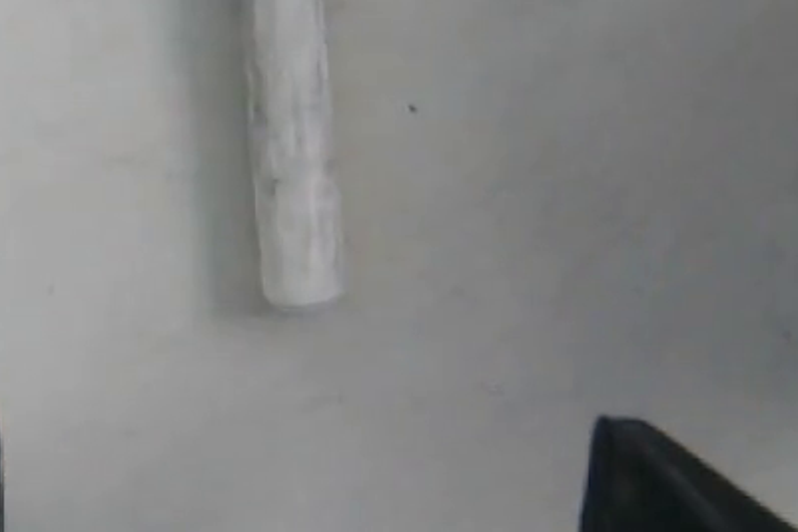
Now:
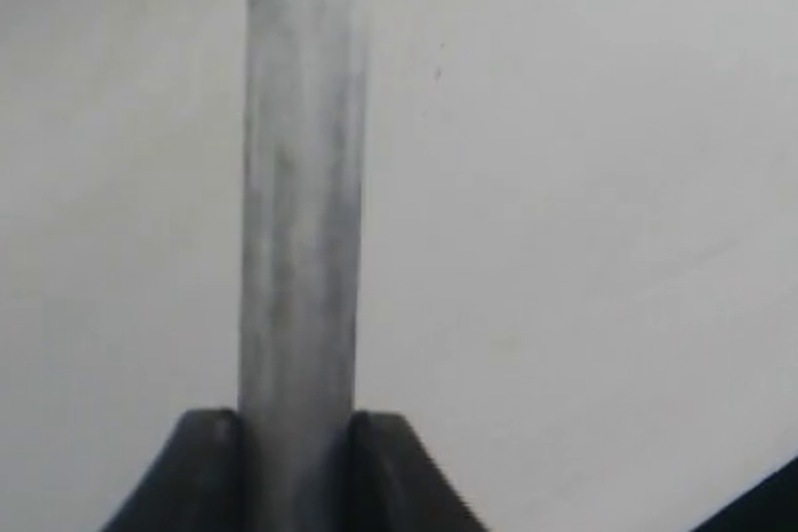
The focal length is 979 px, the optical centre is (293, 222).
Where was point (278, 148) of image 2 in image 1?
moved
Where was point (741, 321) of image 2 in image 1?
out of view
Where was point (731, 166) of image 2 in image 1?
out of view
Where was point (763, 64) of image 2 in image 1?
out of view
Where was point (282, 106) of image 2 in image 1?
moved
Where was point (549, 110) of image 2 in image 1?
out of view
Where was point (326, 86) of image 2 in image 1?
moved
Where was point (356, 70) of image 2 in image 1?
moved
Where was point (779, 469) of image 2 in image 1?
out of view
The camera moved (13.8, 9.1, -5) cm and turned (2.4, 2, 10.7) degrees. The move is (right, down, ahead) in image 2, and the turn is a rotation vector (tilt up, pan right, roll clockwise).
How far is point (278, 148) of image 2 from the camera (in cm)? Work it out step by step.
Match in image 1: it moved, so can't triangulate
Estimated depth ≈ 10.2 cm
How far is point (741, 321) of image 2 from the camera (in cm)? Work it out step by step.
Match in image 1: out of view, so can't triangulate
Estimated depth ≈ 25.1 cm
